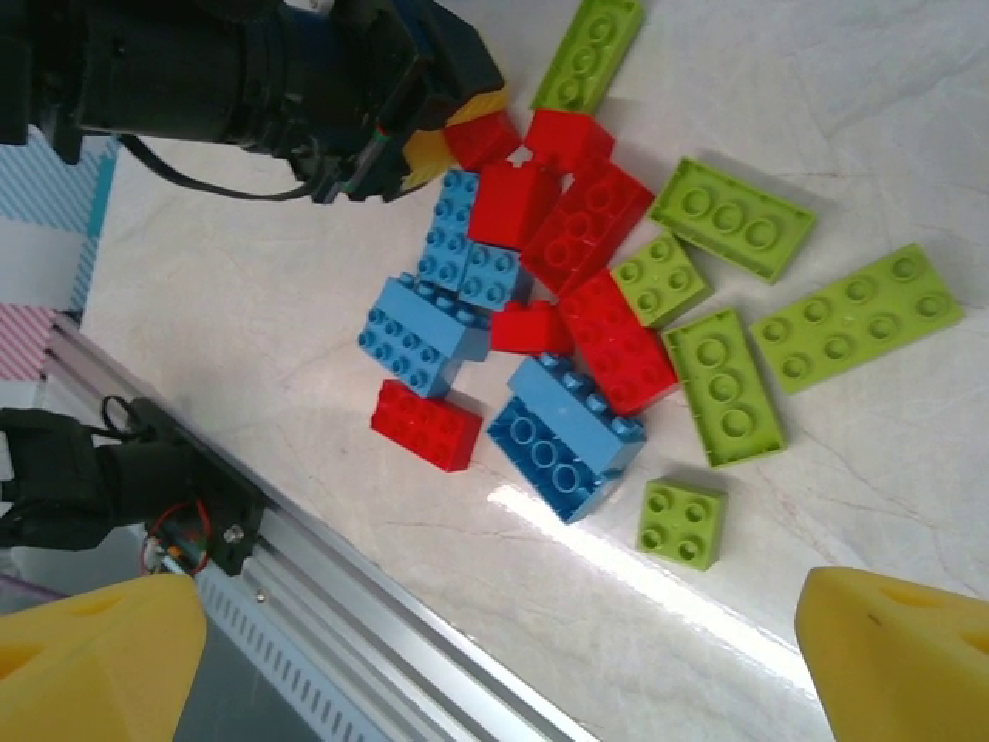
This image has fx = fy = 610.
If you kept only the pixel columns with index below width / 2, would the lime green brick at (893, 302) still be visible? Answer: no
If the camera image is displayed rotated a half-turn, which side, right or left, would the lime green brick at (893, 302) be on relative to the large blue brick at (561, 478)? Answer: left
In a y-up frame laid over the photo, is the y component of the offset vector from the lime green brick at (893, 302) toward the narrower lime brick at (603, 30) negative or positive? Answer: positive
